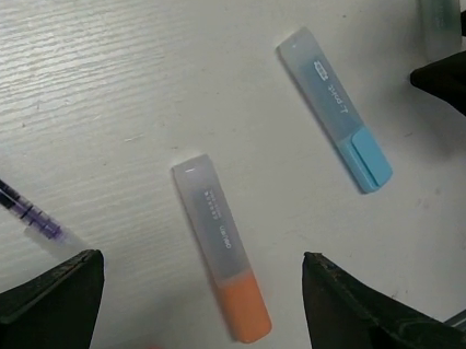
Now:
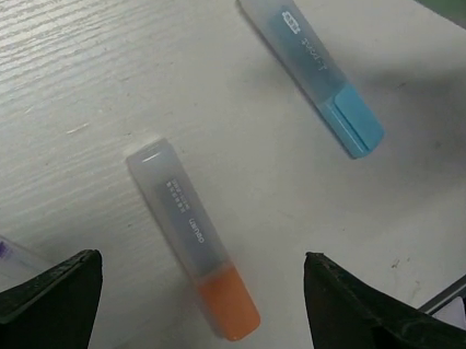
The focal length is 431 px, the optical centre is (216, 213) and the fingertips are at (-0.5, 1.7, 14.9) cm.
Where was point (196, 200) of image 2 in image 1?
[227, 211]
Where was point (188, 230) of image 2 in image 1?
[218, 236]
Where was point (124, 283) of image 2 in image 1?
[155, 278]
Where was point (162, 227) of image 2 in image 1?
[195, 231]
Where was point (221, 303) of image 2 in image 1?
[238, 307]
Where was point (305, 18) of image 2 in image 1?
[332, 68]
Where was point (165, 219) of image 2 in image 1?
[199, 224]
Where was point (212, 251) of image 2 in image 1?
[236, 257]
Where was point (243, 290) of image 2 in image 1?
[259, 297]
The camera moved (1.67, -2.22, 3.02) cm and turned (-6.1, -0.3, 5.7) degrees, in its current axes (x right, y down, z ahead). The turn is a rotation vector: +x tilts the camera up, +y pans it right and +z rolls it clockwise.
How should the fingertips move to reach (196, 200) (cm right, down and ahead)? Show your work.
Match in image 1: (227, 211)
Lens distortion: small
Corrected for the turn = (227, 211) rotated by (6.1, 0.3, -5.7) degrees = (227, 164)
Disparity in y = 164 − 200 = -36 px
Pixels from centre = 164 − 213 = -49 px
Depth = (focal length × move down − pixels from centre × move ahead) ÷ disparity = (431 × (-2.22) − (-49) × 3.02) ÷ (-36) = (-956.82 − (-147.98)) ÷ (-36) = -808.84 ÷ (-36) = 22.5 cm
Right of the camera = (x − centre x) × depth ÷ focal length = (196 − 216) × 22.5 ÷ 431 = -1.0 cm
Down from the camera = (y − centre y) × depth ÷ focal length = (200 − 213) × 22.5 ÷ 431 = -0.7 cm
From the fingertips = (right, down, depth) − fingertips = (-1.0, -0.7, 22.5) − (-0.5, 1.7, 14.9) = (-0.5, -2.4, 7.6) cm
Is that point where the fingertips would close? no
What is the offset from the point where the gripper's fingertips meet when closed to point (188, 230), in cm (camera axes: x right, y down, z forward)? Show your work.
Match in image 1: (218, 236)
Lens distortion: small
Corrected for the turn = (218, 236) rotated by (6.1, 0.3, -5.7) degrees = (220, 190)
Disparity in y = 190 − 230 = -40 px
Pixels from centre = 190 − 213 = -23 px
Depth = (focal length × move down − pixels from centre × move ahead) ÷ disparity = (431 × (-2.22) − (-23) × 3.02) ÷ (-40) = (-956.82 − (-69.46)) ÷ (-40) = -887.36 ÷ (-40) = 22.2 cm
Right of the camera = (x − centre x) × depth ÷ focal length = (188 − 216) × 22.2 ÷ 431 = -1.4 cm
Down from the camera = (y − centre y) × depth ÷ focal length = (230 − 213) × 22.2 ÷ 431 = 0.9 cm
From the fingertips = (right, down, depth) − fingertips = (-1.4, 0.9, 22.2) − (-0.5, 1.7, 14.9) = (-0.9, -0.8, 7.3) cm
Is that point where the fingertips would close? no
